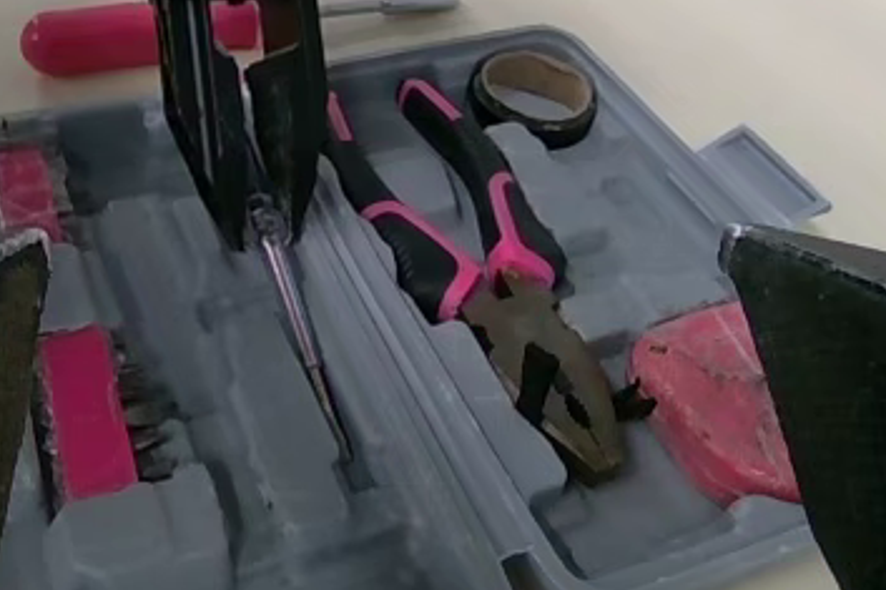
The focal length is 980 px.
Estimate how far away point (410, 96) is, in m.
0.322
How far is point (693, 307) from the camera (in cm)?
26.7
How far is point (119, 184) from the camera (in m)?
0.301
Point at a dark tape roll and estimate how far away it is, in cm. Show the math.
Location: (508, 74)
Edges: (472, 75), (593, 117)
Span in pixels = √((593 − 472)² + (117 − 75)²) = 128 px
Real span ≈ 4.1 cm
Distance from the camera = focal length × real span / span in pixels = 980 × 4.1 / 128 = 31.4 cm
